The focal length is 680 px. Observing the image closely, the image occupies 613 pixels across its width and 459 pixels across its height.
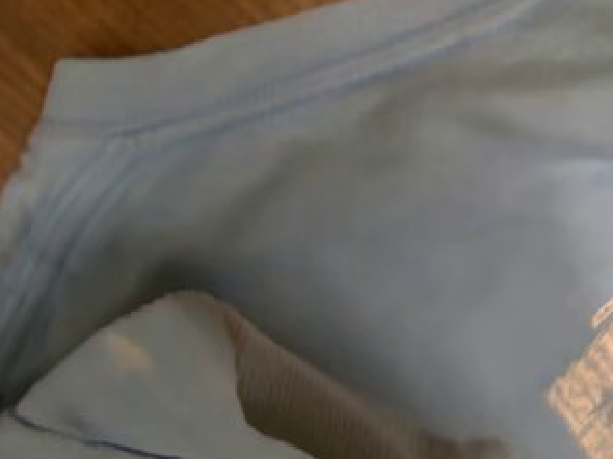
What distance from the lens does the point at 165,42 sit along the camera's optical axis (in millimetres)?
185

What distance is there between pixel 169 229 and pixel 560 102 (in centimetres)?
11.9

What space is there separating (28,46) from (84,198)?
0.128 ft

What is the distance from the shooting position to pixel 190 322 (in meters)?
0.193

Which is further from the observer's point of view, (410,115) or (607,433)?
(607,433)

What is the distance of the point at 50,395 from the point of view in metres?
0.192

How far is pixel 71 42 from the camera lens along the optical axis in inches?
7.25

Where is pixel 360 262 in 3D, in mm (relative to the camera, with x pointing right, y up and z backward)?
(16, -10, -198)

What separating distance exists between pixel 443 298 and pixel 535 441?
0.203 ft

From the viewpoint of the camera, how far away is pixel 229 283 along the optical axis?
197mm

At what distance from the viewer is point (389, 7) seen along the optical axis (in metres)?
0.189

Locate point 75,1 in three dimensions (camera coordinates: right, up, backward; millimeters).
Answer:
(-56, 56, -182)

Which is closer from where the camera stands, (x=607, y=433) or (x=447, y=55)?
(x=447, y=55)

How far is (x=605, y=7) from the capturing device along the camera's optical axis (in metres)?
0.193

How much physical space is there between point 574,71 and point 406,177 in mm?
61

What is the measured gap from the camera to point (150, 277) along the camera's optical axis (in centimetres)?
19.5

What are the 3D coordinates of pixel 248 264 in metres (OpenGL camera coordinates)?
(-0.015, -0.010, -0.196)

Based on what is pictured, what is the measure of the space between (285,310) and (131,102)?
6.9 centimetres

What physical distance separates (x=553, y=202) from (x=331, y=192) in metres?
0.070

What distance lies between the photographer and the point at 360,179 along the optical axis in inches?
7.66

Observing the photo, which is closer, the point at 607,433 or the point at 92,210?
the point at 92,210
